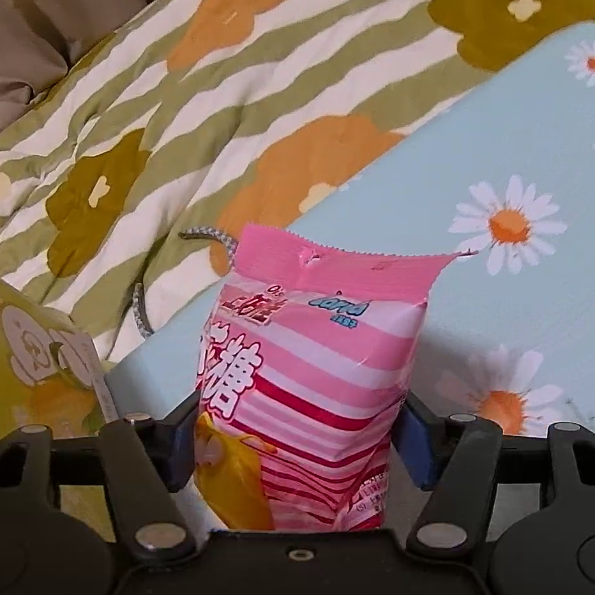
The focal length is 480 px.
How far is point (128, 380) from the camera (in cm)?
26.5
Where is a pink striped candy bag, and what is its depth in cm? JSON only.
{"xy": [309, 378], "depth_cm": 11.2}
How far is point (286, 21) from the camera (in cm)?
69.9
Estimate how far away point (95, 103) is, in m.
0.81
